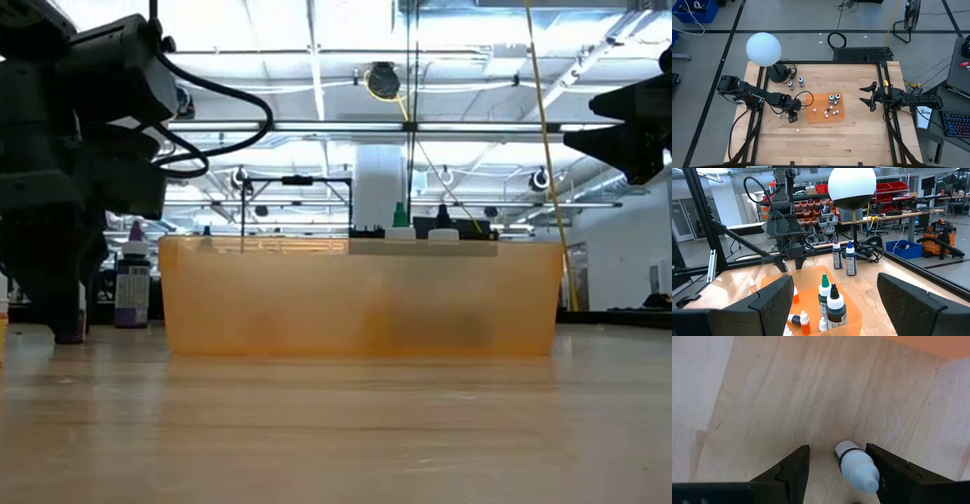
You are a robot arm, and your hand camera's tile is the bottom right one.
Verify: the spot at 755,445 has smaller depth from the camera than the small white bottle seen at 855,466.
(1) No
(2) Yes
1

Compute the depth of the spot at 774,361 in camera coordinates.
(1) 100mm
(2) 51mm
1

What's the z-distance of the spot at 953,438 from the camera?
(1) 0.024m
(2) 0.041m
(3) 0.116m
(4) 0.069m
3

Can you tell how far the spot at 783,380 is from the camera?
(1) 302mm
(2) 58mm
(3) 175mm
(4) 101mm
4

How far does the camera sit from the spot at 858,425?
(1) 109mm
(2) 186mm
1

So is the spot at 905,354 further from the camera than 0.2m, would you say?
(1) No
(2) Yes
1

